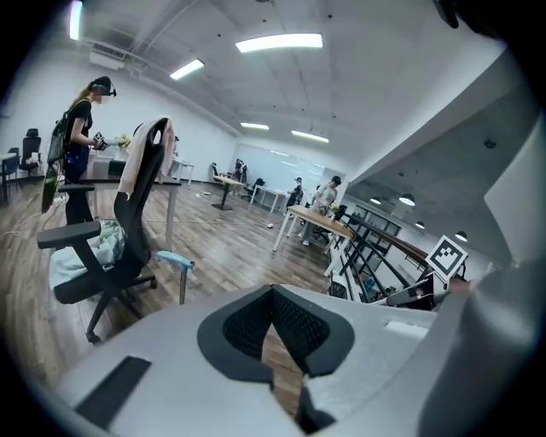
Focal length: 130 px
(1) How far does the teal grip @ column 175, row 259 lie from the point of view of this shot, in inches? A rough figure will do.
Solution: It's roughly 13 in from the lens.
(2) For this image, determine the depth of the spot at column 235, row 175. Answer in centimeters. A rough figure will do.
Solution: Around 540 cm.
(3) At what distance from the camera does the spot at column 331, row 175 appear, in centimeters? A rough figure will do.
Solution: 453 cm or so.
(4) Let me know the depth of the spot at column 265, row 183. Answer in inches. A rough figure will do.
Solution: It's 219 in away.
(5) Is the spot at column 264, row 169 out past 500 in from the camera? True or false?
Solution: False.
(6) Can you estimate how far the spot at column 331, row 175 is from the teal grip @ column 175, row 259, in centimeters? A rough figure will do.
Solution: Close to 522 cm.
